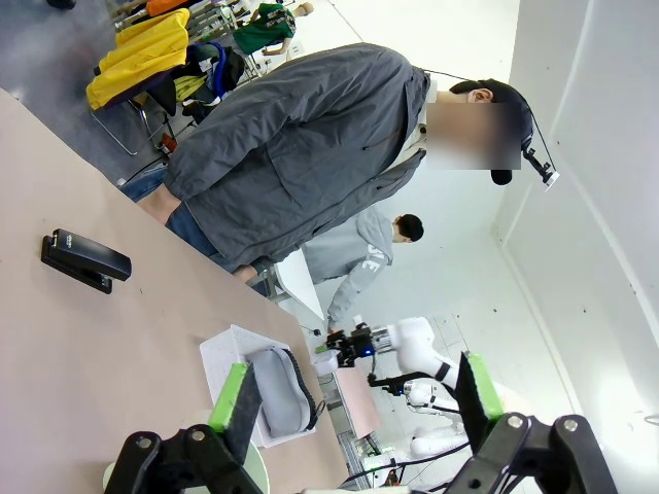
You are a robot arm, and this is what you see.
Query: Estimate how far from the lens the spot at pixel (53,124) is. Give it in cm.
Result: 137.5 cm
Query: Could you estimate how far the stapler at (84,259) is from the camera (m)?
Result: 0.355 m
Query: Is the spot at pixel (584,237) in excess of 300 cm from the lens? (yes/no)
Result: no
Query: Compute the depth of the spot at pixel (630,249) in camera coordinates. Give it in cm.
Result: 161.8 cm
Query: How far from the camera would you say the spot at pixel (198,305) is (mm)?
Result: 664 mm
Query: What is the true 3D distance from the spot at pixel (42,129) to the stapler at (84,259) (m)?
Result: 0.208 m
